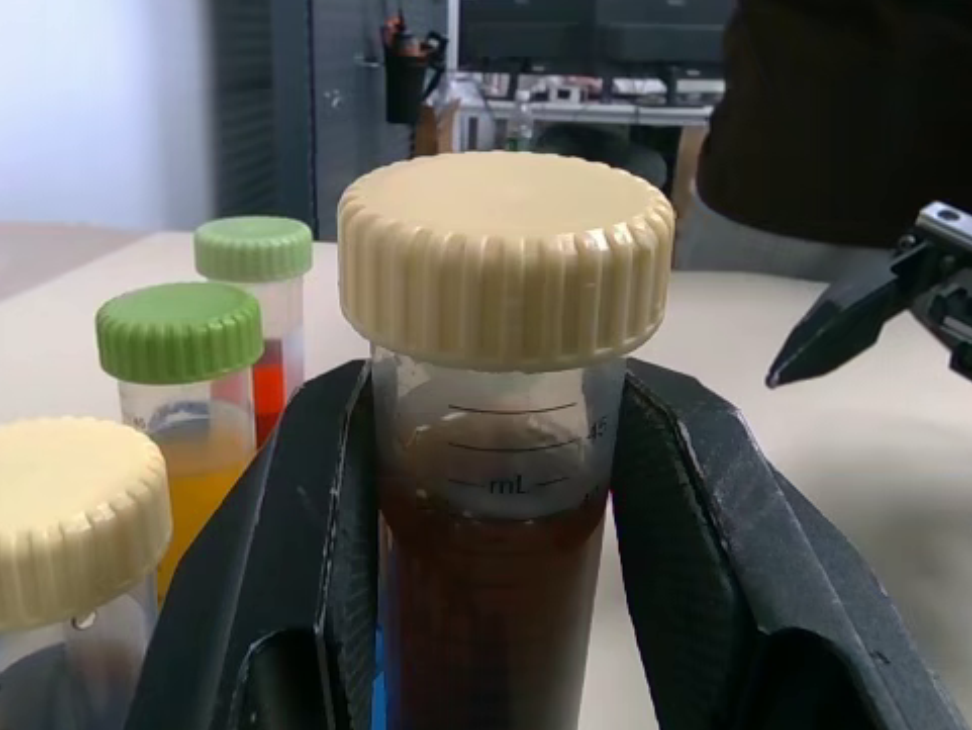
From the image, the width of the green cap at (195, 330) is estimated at 3.4 centimetres.
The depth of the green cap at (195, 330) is 16.1 centimetres.
